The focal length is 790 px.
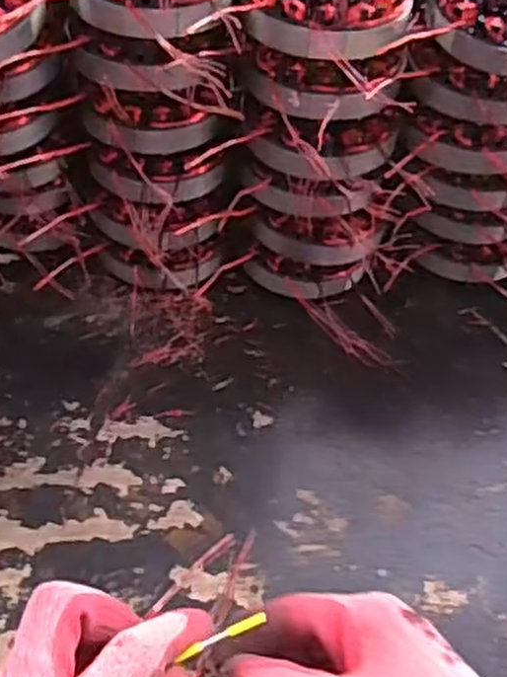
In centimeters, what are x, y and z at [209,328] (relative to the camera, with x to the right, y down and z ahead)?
(-2.7, -0.7, 48.9)

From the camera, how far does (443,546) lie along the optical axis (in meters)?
0.42

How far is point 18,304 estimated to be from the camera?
0.49 meters

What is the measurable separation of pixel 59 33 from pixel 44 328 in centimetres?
17.4

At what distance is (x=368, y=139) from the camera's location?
0.41 meters

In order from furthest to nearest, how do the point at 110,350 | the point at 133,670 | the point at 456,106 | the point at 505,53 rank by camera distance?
the point at 110,350 → the point at 456,106 → the point at 505,53 → the point at 133,670

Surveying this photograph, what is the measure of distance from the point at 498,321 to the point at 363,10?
0.22 m

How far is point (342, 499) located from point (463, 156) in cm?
19.9

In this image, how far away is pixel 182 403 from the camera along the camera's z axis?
458 millimetres

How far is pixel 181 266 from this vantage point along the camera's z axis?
47.8cm

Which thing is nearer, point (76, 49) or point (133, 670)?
point (133, 670)

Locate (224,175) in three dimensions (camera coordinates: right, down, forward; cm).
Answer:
(-1.7, -9.7, 46.3)

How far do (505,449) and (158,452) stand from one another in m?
0.20

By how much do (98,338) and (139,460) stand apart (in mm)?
85

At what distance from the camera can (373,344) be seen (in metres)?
0.48

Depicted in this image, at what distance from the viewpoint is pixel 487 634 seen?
0.40 m

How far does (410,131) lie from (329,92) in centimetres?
7.2

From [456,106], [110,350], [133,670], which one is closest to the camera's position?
[133,670]

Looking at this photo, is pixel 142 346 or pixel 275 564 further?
pixel 142 346

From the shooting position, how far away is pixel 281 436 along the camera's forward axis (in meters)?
0.45

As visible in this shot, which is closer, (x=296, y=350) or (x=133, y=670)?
(x=133, y=670)

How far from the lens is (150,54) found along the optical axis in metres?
0.39

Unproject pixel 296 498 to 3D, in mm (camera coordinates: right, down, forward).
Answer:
(22, 84, 429)
